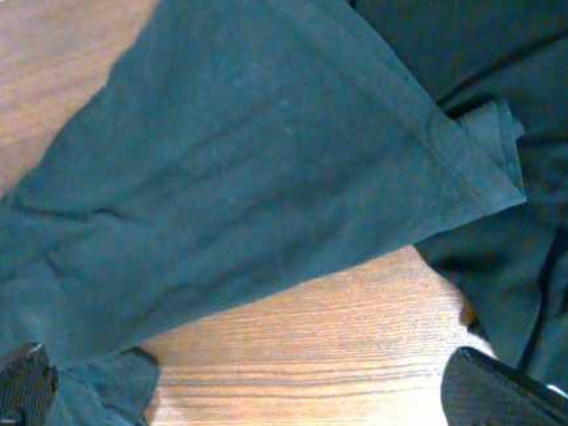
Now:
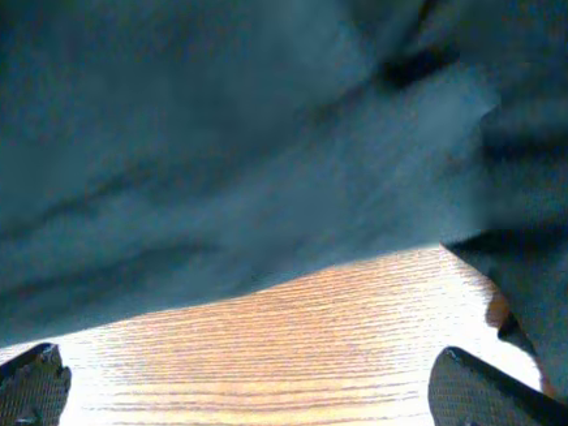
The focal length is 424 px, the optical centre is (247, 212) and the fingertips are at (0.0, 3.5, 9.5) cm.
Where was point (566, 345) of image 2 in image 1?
[507, 334]
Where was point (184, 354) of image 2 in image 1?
[250, 342]
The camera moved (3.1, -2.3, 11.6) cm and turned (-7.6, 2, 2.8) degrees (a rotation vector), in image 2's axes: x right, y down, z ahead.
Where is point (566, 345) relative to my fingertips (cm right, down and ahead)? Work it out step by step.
Match in image 1: (507, 334)
Lens distortion: small
Without the rotation = (507, 334) rotated by (7.6, -2, -2.8) degrees = (485, 261)
Parallax in y = 261 - 345 = -84 px
Pixels from centre = 261 - 212 = 49 px
Depth = (focal length * move down - pixels from centre * move ahead) / parallax = (424 * (-2.3) - 49 * 11.6) / (-84) = (-975.2 - 568.4) / (-84) = -1543.6 / (-84) = 18.4 cm
Right of the camera = (x - centre x) * depth / focal length = (566 - 247) * 18.4 / 424 = 13.8 cm
Down from the camera = (y - centre y) * depth / focal length = (345 - 212) * 18.4 / 424 = 5.8 cm
Offset = (right, down, depth) - fingertips = (13.8, 5.8, 18.4) - (0.0, 3.5, 9.5) = (13.8, 2.3, 8.9) cm
Between the fingers? no
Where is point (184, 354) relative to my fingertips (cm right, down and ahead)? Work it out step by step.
Match in image 1: (250, 342)
Lens distortion: small
Without the rotation = (250, 342) rotated by (7.6, -2, -2.8) degrees = (240, 283)
Parallax in y = 283 - 354 = -71 px
Pixels from centre = 283 - 212 = 71 px
Depth = (focal length * move down - pixels from centre * move ahead) / parallax = (424 * (-2.3) - 71 * 11.6) / (-71) = (-975.2 - 823.6) / (-71) = -1798.8 / (-71) = 25.3 cm
Right of the camera = (x - centre x) * depth / focal length = (184 - 247) * 25.3 / 424 = -3.8 cm
Down from the camera = (y - centre y) * depth / focal length = (354 - 212) * 25.3 / 424 = 8.5 cm
Offset = (right, down, depth) - fingertips = (-3.8, 8.5, 25.3) - (0.0, 3.5, 9.5) = (-3.8, 5.0, 15.8) cm
Between the fingers? no
